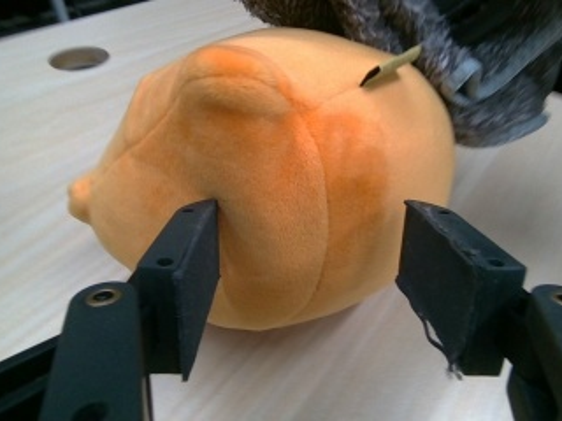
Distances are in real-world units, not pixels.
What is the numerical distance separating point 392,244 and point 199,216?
0.194ft

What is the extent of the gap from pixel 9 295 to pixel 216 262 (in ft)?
0.413

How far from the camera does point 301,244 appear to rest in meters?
0.114

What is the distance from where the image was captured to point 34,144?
0.800ft

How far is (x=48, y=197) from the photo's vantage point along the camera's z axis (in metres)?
0.212

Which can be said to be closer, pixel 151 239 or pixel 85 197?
pixel 151 239

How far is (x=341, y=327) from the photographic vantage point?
0.552 ft

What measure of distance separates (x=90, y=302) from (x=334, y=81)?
0.090 m

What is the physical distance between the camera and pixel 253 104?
106 mm

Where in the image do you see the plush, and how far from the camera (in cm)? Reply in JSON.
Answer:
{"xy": [276, 176], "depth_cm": 11.0}

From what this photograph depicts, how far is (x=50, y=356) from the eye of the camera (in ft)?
0.200

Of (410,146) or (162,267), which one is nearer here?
(162,267)

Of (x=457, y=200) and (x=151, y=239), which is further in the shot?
(x=457, y=200)

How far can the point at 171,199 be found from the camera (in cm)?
10.7

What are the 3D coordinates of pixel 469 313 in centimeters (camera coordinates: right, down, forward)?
(3.5, 1.9, 7.0)

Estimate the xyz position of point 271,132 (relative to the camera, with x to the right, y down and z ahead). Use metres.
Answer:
(-0.003, -0.022, 0.109)

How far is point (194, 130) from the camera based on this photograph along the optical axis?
0.113 meters

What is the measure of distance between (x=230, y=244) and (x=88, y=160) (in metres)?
0.176
